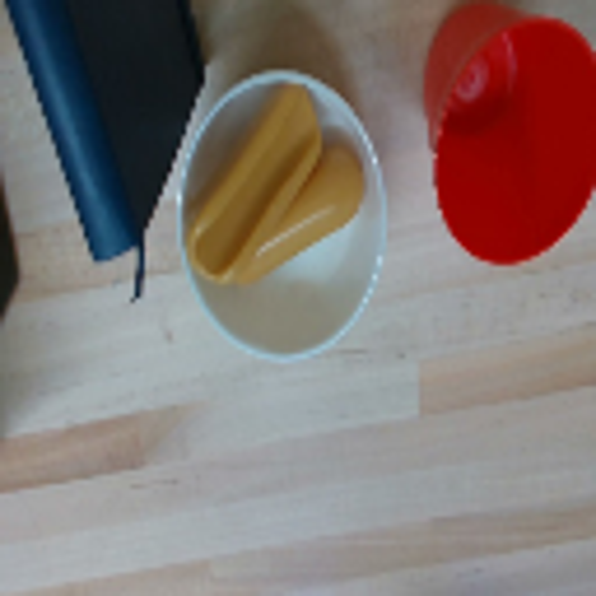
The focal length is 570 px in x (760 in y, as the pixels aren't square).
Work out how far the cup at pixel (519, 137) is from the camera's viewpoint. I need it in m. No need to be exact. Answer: About 0.31 m
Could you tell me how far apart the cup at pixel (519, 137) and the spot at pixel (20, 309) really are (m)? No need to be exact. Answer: About 0.30 m
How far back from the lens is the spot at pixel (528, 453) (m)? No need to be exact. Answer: About 0.41 m
